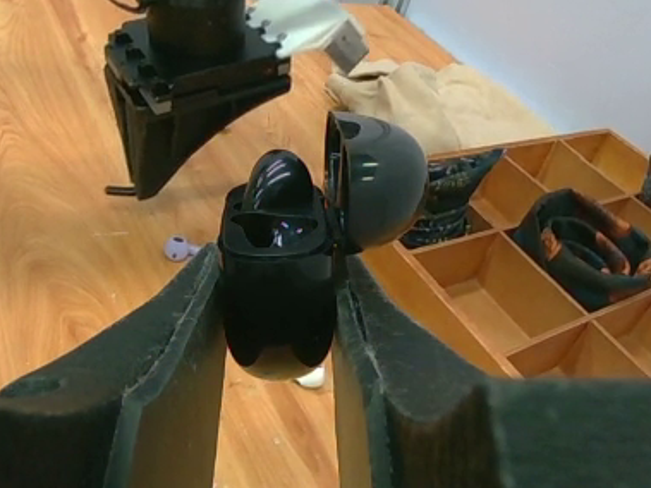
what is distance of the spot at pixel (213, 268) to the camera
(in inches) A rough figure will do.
Roughly 5 in

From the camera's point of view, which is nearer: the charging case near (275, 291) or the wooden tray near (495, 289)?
The charging case

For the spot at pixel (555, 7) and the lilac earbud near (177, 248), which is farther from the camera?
The spot at pixel (555, 7)

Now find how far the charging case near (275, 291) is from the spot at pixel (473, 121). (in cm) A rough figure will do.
Roughly 58 cm

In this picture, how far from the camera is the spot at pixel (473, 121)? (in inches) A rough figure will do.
Roughly 26 in

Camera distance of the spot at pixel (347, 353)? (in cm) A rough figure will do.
Roughly 9 cm

